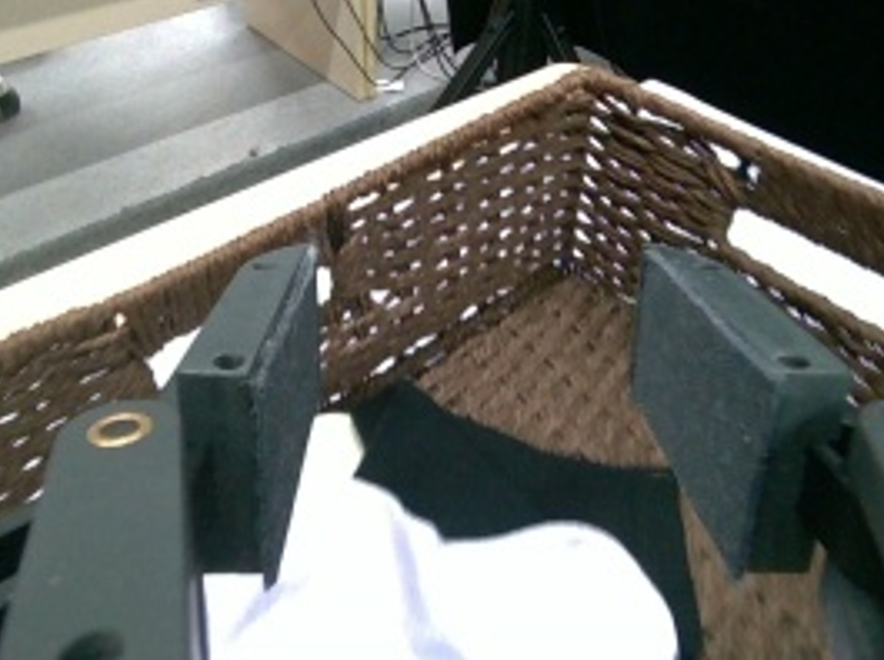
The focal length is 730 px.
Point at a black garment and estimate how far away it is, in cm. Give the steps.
Position in the image: (478, 485)
Edge pixels: (364, 407), (686, 568)
Size in pixels = √((686 - 364)² + (568 - 407)²) = 360 px
True size ≈ 13.3 cm
Depth = focal length · true size / size in pixels = 730 · 13.3 / 360 = 27.0 cm
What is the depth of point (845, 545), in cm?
6.5
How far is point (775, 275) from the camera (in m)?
0.299
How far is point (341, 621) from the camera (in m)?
0.234
